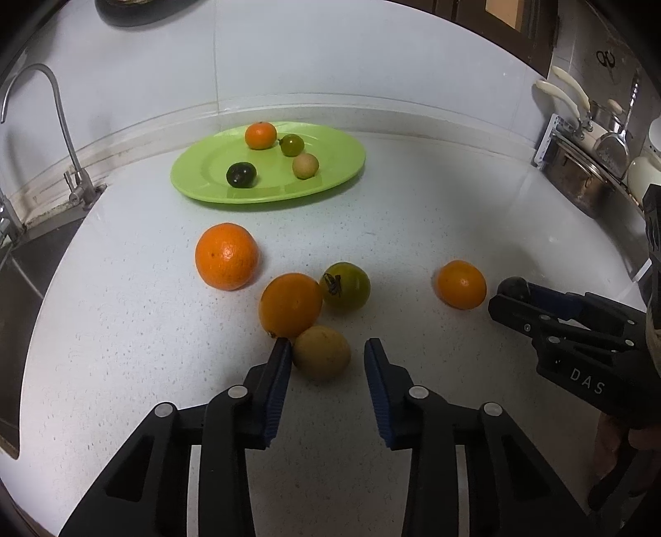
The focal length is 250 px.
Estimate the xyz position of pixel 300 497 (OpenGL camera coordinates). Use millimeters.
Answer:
(-13, -101, -85)

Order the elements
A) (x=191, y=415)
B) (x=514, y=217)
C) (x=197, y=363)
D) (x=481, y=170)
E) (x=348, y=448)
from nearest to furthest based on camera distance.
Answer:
1. (x=191, y=415)
2. (x=348, y=448)
3. (x=197, y=363)
4. (x=514, y=217)
5. (x=481, y=170)

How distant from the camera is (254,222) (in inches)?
7.85

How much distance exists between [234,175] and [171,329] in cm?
14.5

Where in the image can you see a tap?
[62, 124]

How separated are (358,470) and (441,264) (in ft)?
0.507

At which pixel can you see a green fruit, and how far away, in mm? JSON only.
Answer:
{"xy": [345, 285], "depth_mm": 136}

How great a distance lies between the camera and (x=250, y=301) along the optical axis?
152mm

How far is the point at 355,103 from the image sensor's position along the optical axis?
33.4 cm

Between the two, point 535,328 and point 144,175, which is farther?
point 144,175

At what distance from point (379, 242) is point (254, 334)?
115mm

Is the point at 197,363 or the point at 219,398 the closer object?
the point at 219,398

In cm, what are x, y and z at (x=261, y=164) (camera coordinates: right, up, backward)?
(-7.4, 13.0, -25.7)

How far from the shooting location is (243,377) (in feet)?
0.400

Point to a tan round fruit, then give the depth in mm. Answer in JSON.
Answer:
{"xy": [321, 351], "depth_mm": 111}

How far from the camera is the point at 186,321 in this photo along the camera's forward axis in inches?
5.47

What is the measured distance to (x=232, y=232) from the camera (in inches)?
5.45

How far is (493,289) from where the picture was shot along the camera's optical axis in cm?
17.2

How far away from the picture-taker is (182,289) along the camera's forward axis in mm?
153

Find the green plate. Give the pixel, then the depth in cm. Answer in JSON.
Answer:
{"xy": [343, 165], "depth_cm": 24.3}

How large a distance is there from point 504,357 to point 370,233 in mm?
139
